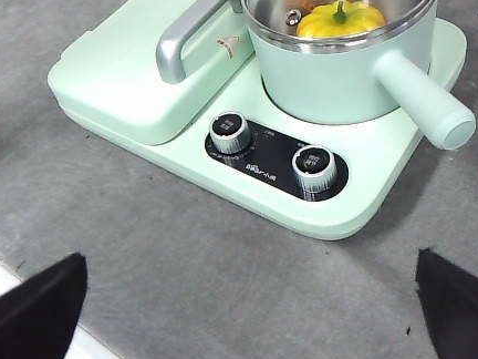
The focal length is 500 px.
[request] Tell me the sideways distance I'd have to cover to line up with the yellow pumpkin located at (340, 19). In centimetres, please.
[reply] Right: 7.5 centimetres.
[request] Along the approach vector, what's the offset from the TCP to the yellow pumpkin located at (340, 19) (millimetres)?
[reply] 330 millimetres.
